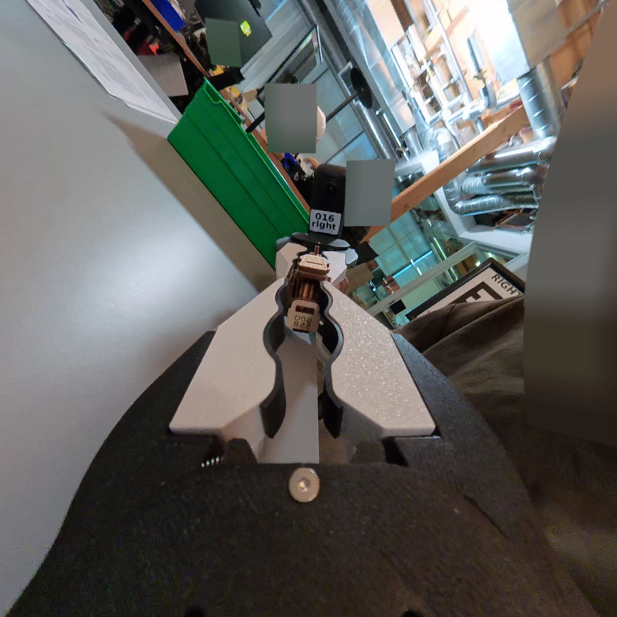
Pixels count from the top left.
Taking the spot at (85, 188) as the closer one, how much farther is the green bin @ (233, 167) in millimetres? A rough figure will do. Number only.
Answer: 216
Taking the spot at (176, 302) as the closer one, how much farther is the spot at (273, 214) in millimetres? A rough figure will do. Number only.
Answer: 232
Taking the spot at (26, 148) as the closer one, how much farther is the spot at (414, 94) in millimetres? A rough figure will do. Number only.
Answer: 3505
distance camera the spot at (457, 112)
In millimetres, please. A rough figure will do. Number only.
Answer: 3079
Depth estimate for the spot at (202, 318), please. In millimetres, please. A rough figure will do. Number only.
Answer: 221
